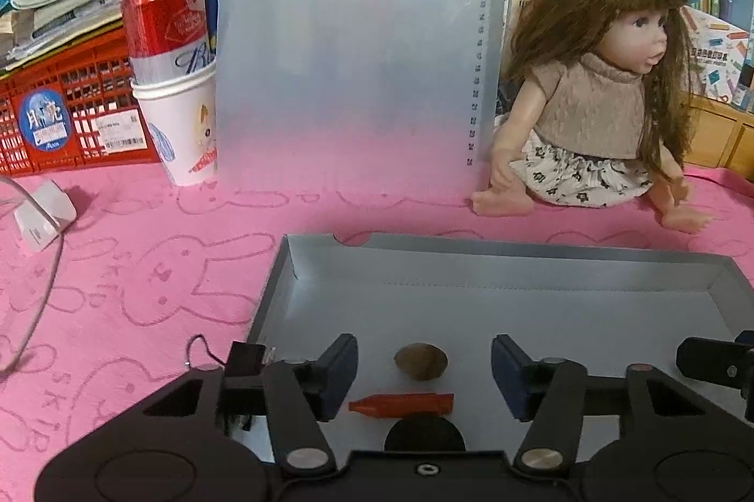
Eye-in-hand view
- shallower of the walnut at pixel x=421, y=361 and the grey tray at pixel x=536, y=262: the walnut
